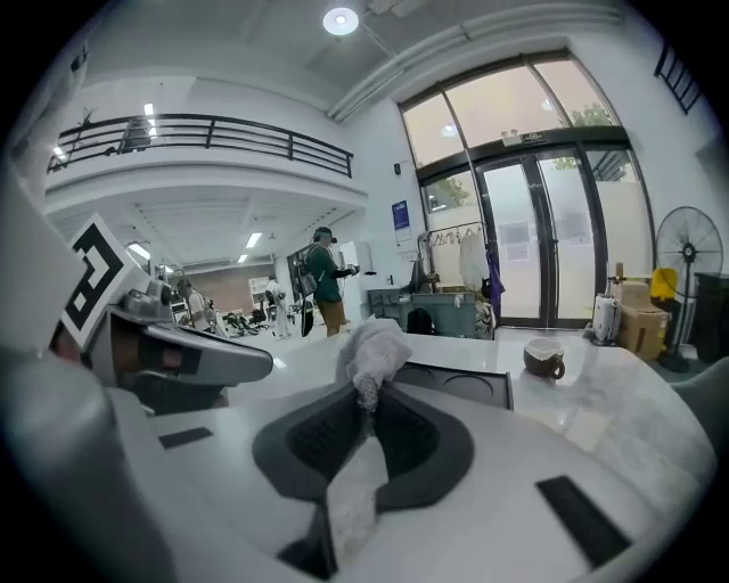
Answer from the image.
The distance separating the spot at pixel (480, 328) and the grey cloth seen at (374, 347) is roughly 2.47 metres.
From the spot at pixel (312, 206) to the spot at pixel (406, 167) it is 1.98 metres.
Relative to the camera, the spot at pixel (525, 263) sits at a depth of 1.87 metres.
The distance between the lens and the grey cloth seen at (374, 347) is 0.11 metres.
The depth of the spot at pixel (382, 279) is 3.25 metres.
